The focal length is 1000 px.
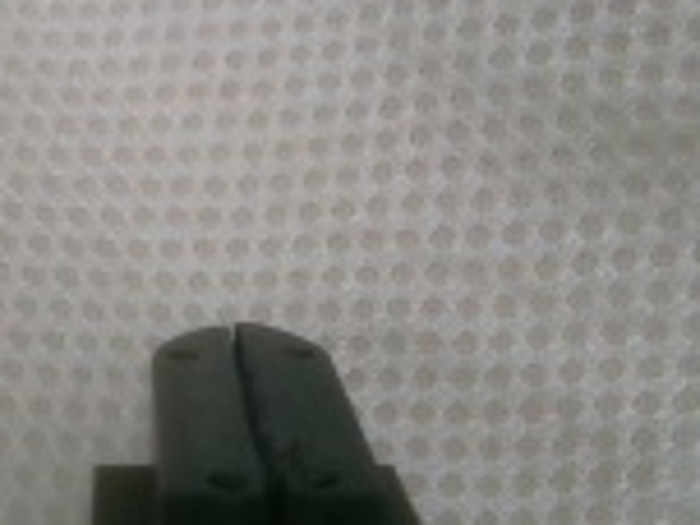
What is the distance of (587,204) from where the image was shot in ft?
0.382

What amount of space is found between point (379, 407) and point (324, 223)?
0.024 m

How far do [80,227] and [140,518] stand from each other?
0.175 ft

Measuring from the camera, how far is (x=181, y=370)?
0.310ft

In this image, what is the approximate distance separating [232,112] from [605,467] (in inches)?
2.39

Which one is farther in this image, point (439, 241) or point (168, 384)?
point (439, 241)

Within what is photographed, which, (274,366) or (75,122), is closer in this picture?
(274,366)

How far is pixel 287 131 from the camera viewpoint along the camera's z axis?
128 mm

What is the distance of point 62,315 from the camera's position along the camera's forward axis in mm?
117

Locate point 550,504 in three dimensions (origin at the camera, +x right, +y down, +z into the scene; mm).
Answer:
(20, 25, 107)

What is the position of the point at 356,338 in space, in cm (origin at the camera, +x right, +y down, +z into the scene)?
(0.0, 0.9, 11.7)

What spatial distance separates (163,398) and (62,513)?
26mm

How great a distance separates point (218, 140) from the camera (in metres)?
0.128

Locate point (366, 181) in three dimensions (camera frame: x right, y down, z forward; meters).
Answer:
(0.001, -0.010, 0.124)

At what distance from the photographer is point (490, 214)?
0.391 feet

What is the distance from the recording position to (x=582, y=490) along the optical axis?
0.107 m

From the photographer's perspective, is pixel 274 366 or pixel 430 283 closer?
pixel 274 366

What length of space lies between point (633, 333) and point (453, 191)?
1.00 inches

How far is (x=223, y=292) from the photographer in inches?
4.84

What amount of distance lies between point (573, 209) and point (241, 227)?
0.125ft

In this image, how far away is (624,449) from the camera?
108 millimetres
